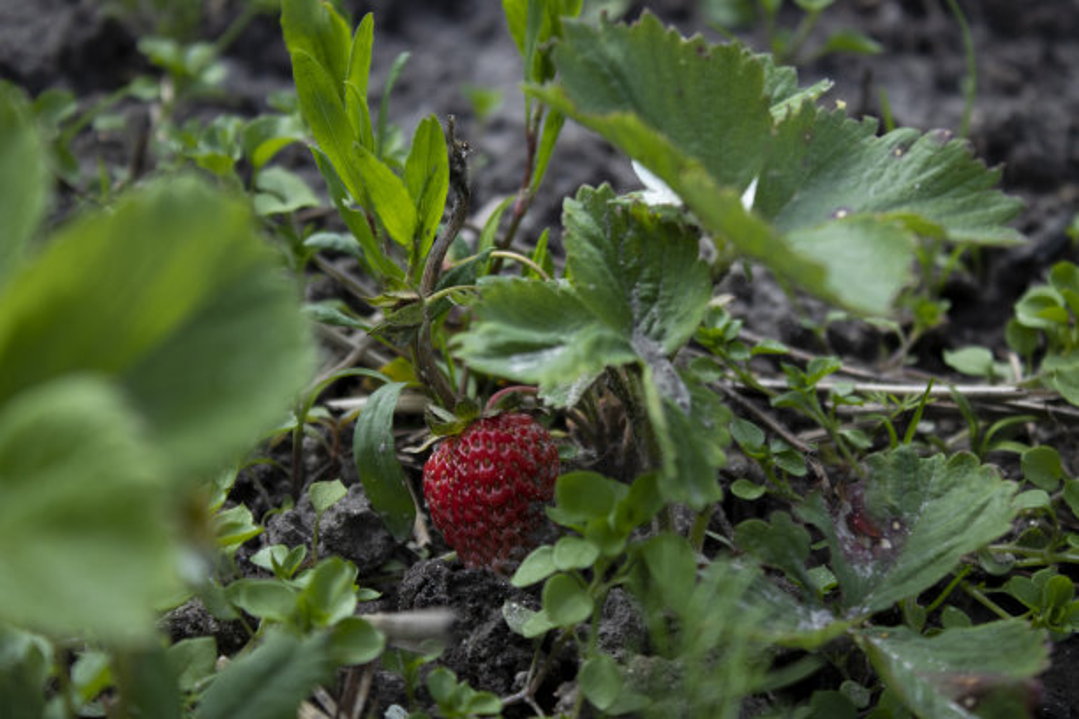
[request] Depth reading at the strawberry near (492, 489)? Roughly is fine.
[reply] 12 in.
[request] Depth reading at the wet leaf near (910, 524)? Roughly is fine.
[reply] 12 in.
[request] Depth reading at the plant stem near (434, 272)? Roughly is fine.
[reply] 13 in.
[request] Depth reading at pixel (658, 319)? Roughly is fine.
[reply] 11 in.
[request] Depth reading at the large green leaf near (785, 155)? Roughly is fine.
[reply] 11 in.
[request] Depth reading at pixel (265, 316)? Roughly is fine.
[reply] 9 in.
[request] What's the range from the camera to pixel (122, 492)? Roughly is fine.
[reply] 8 in.
